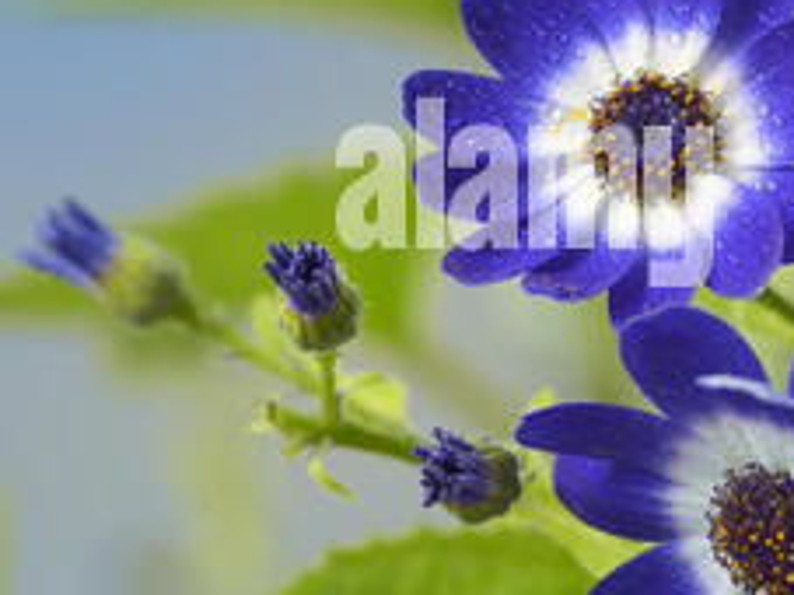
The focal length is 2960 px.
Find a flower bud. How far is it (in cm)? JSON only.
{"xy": [110, 264], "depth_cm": 26.5}
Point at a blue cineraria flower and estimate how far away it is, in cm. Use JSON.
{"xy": [792, 547], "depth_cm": 24.9}
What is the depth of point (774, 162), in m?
0.250
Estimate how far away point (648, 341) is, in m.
0.239
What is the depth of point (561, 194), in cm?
26.0
